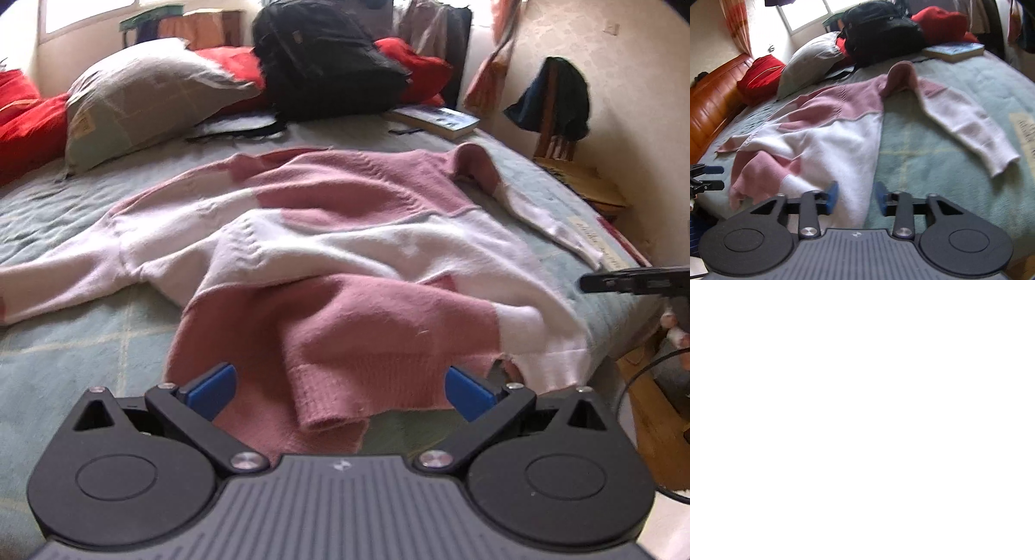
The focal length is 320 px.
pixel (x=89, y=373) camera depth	7.5 in
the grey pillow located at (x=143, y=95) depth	19.1 in
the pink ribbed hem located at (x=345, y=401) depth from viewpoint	7.4 in
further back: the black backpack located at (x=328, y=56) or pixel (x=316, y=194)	the black backpack located at (x=328, y=56)
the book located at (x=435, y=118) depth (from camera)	30.0 in
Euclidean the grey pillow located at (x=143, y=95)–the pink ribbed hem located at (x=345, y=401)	27.6 in
